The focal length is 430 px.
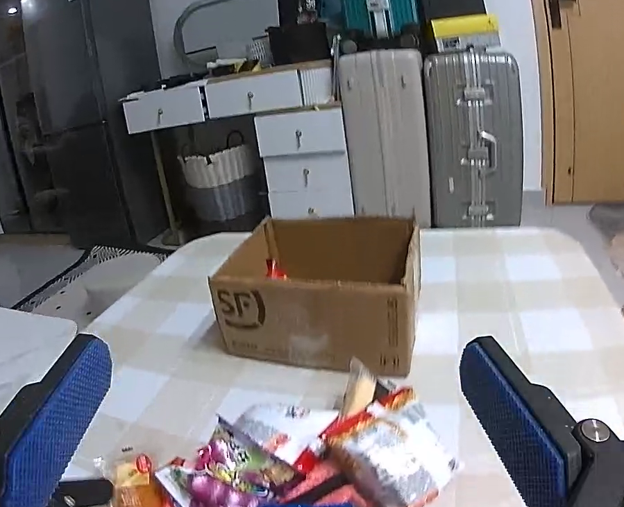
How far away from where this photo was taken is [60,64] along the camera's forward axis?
1.890 metres

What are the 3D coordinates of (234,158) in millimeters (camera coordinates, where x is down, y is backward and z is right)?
(-453, -1981, -370)

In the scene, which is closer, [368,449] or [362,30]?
[368,449]

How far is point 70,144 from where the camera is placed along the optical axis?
2.108 m

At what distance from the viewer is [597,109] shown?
182.4 cm

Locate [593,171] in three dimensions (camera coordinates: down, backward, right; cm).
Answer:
(-42.3, -197.0, 157.5)

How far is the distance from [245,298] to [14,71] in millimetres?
2749

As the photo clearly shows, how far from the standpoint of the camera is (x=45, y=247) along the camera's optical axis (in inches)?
98.87

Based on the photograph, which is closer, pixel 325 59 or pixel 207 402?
pixel 207 402

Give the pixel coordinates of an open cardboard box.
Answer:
(314, 304)

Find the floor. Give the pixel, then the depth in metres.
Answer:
(620,251), 1.538 metres

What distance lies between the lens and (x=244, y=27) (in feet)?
6.728

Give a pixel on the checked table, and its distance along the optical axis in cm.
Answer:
(509, 297), 53.6 cm

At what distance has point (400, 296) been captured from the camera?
1.277ft

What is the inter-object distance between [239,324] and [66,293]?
5.856 feet

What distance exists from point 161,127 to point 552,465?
6.844 feet

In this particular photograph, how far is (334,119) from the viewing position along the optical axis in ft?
5.598

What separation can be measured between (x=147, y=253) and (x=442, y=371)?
6.639 ft

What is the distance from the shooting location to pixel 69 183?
224.8 cm

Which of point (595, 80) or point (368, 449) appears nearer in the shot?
point (368, 449)
